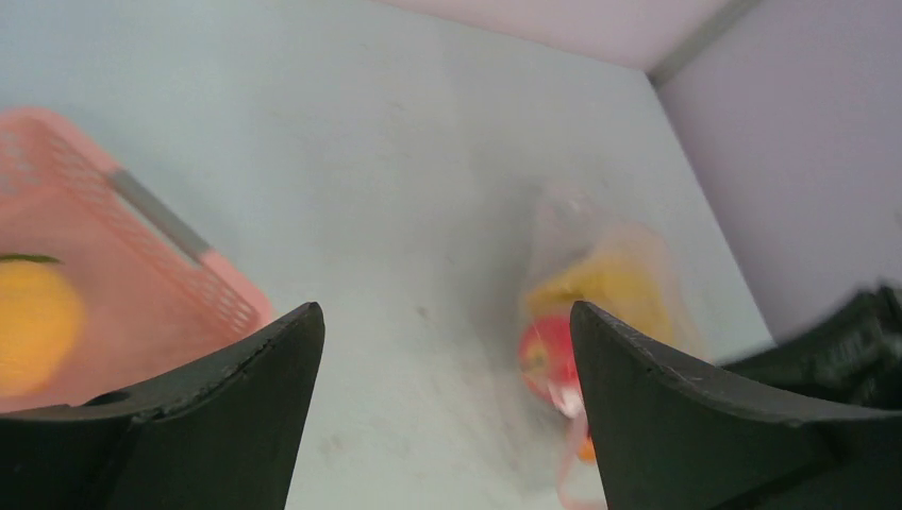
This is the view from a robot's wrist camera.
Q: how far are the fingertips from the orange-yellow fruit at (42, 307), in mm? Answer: About 272mm straight-line.
